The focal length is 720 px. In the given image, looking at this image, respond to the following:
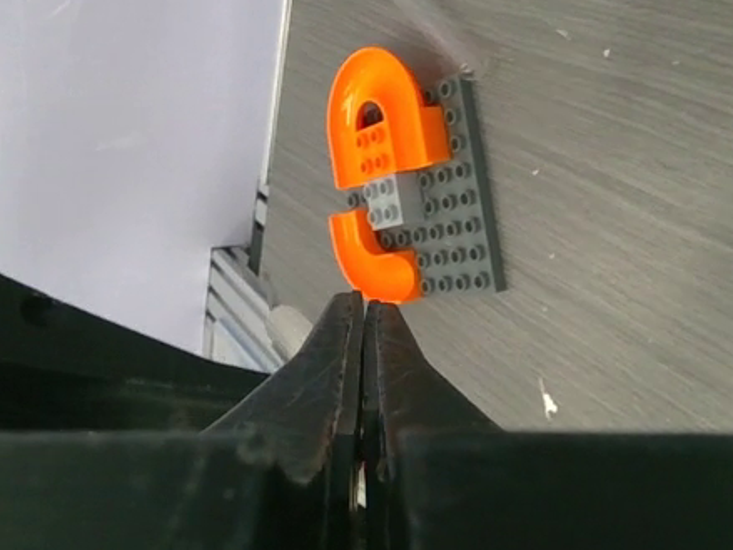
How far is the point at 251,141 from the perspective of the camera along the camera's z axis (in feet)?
2.208

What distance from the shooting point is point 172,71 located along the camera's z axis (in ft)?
1.985

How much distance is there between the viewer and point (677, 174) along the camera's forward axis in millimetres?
318

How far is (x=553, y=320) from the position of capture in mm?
389

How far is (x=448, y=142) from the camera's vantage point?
41.7 cm

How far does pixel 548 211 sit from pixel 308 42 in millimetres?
254

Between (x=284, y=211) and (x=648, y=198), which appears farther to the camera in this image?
(x=284, y=211)

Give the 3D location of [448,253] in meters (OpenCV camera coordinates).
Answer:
(0.049, -0.013, 0.434)

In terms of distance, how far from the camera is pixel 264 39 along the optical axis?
60.0 cm

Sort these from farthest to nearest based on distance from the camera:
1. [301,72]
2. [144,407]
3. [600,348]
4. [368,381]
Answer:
[301,72] > [600,348] > [144,407] > [368,381]

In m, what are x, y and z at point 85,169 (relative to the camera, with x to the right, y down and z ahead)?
(-0.236, -0.089, 0.605)

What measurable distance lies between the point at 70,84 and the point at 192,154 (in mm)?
127

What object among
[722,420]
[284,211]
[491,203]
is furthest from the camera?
[284,211]

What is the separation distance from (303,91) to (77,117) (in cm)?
18.6

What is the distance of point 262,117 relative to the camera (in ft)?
2.134

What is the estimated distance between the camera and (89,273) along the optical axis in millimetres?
655

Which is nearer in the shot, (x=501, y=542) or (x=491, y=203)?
(x=501, y=542)

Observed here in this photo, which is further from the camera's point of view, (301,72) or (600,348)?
(301,72)

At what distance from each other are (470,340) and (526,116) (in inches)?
5.60

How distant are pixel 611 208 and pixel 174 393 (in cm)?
25.4

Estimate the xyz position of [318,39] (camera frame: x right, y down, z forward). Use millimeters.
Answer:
(-36, -174, 525)

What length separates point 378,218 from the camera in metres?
0.448

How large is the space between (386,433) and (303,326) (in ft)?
1.760
